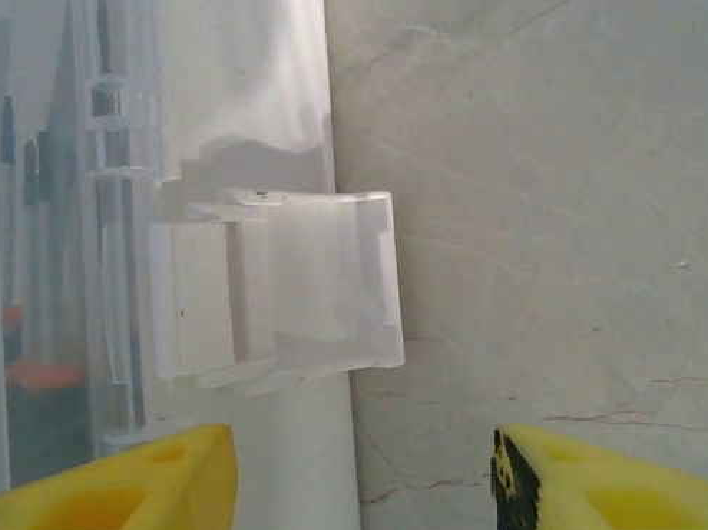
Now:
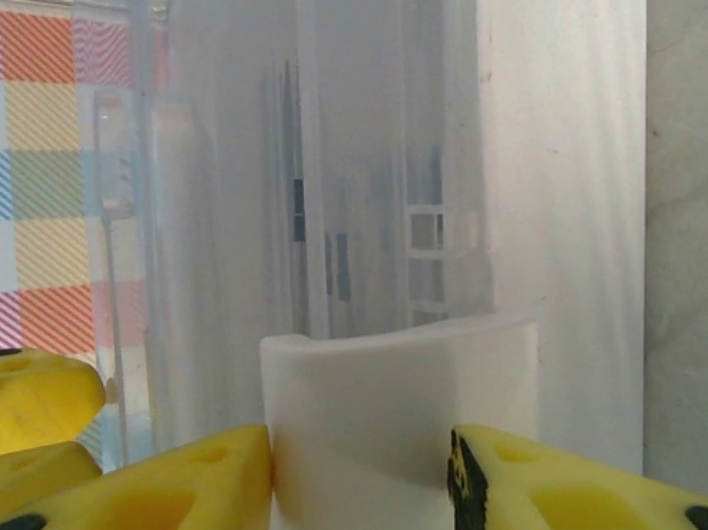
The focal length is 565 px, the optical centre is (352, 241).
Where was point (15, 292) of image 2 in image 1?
out of view
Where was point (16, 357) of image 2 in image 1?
out of view
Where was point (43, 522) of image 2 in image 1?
on the gripper
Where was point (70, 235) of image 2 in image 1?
out of view
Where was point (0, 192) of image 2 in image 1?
out of view
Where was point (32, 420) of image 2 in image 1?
out of view
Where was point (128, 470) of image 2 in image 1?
on the gripper
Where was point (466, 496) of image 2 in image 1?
on the gripper
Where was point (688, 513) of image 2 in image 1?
on the gripper
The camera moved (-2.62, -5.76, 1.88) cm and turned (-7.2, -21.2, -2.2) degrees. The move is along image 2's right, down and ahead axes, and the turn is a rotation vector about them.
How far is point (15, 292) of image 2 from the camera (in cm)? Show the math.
Match in image 1: out of view, so can't triangulate
Estimated depth ≈ 68.3 cm
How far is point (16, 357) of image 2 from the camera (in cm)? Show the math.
Match in image 1: out of view, so can't triangulate
Estimated depth ≈ 19.7 cm
